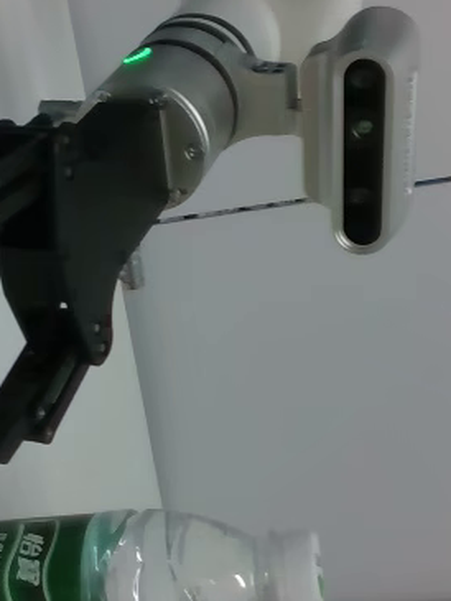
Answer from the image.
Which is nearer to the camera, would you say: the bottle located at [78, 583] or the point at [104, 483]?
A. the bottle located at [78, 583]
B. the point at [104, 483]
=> A
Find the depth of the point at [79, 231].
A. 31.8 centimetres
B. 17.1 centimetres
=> A
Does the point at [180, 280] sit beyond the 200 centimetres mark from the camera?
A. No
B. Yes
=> A
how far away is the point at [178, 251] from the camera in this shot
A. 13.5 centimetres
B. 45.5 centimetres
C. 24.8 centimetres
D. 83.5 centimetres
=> D
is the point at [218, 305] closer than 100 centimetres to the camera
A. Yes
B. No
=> A
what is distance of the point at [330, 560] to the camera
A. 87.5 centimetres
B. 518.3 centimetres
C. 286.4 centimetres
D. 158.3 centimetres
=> A
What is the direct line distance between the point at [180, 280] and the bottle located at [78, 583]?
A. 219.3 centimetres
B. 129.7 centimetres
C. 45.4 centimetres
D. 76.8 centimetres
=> C
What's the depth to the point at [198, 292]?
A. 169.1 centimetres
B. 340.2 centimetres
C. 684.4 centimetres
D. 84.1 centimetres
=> D
